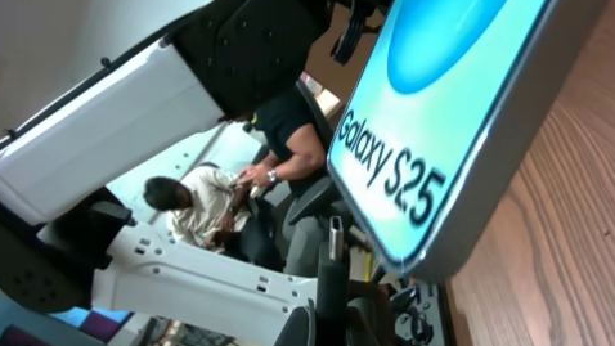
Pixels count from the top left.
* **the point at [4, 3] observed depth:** 249 cm.
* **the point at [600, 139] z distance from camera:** 44 cm.
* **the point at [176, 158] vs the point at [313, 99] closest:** The point at [313, 99].
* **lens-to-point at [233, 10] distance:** 21 cm.
